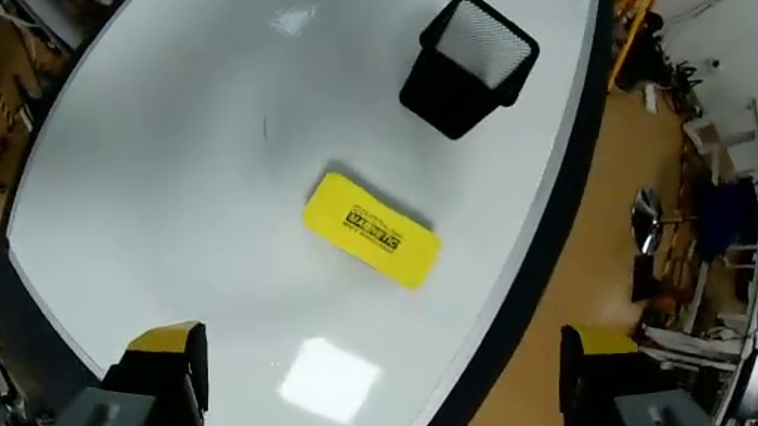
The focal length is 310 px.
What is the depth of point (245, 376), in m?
0.234
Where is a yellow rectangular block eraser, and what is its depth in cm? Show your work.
Location: (341, 213)
Edges: (314, 194), (430, 268)
Size in the image = sqrt((430 - 314)^2 + (268 - 194)^2) = 138 px
Physical size: about 10.9 cm
Depth = focal length * physical size / size in the image = 310 * 10.9 / 138 = 24.5 cm
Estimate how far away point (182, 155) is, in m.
0.251
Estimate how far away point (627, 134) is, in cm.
132.9
